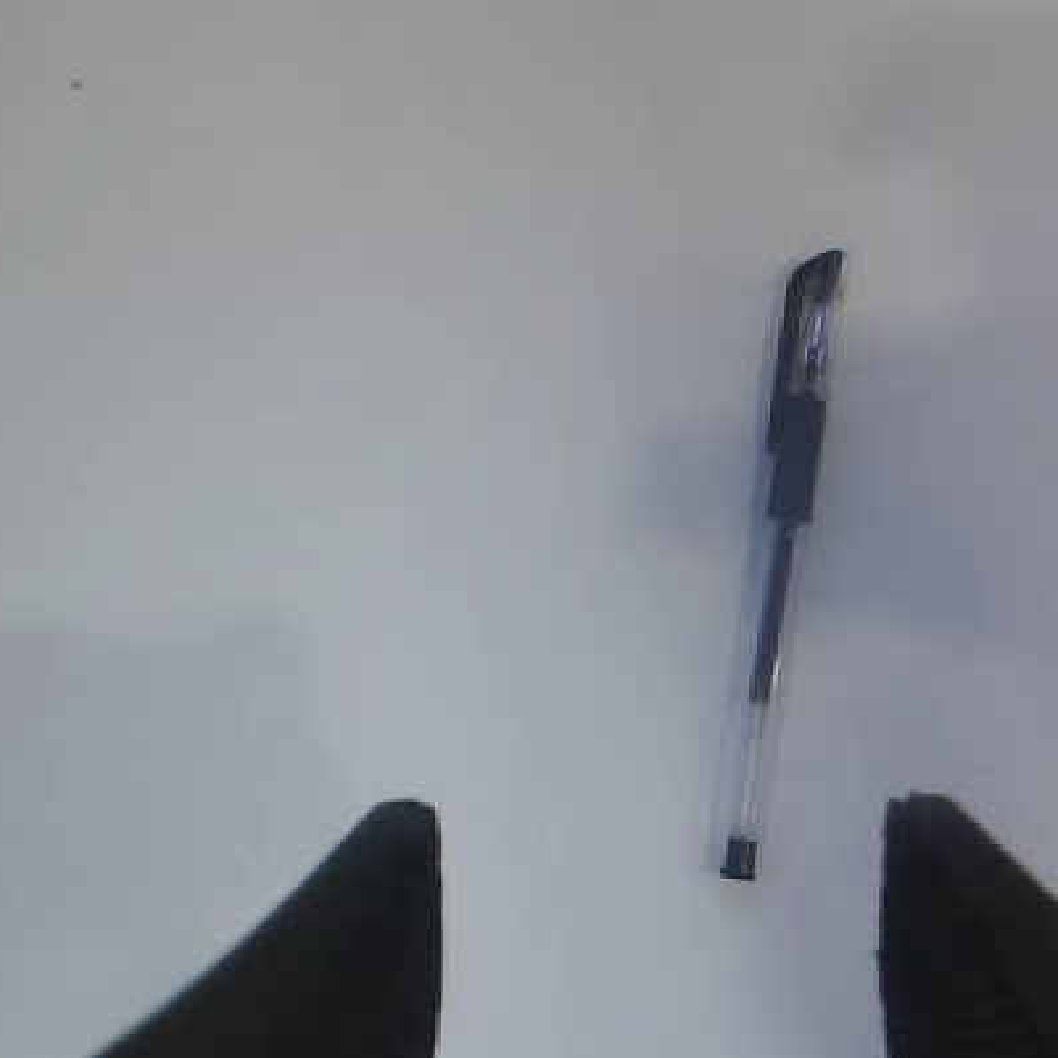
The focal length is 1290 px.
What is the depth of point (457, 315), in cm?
31.9
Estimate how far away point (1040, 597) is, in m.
0.308
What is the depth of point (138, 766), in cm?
29.7
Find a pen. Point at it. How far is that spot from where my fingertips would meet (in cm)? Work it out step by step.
Where the fingertips would meet: at (662, 889), depth ≈ 12.0 cm
Pen: at (798, 412), depth ≈ 30.9 cm
Ahead = object depth - fingertip depth = 30.9 - 12.0 = 18.9 cm
Right of the fingertips ≈ 3.6 cm
Down from the fingertips ≈ -6.4 cm
Total distance = √(ahead² + right² + down²) = √(18.9² + 3.6² + (-6.4)²) = 20.3 cm
